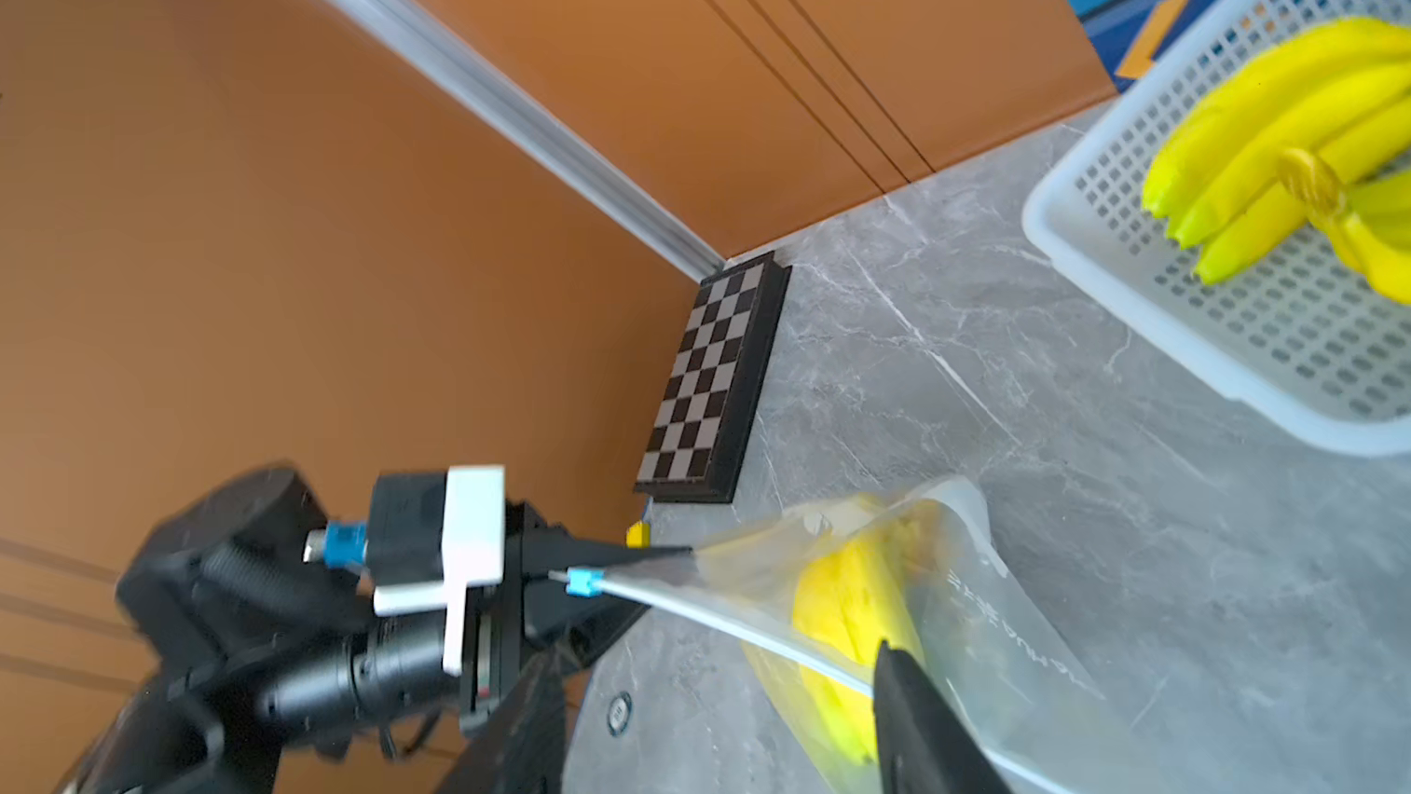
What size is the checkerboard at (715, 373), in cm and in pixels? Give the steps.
Real size: about 31.6 cm
Opposite edges: (681, 501), (746, 261)
Size in the image = sqrt((746 - 681)^2 + (501 - 261)^2) = 249 px
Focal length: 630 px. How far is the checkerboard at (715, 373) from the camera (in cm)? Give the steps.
Distance from the camera = focal length * real size / size in the image = 630 * 31.6 / 249 = 80.0 cm
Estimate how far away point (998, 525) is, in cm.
47.2
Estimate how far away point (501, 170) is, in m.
0.863
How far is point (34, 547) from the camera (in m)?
0.526
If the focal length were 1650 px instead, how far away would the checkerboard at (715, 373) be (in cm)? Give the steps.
Distance from the camera = focal length * real size / size in the image = 1650 * 31.6 / 249 = 209.4 cm
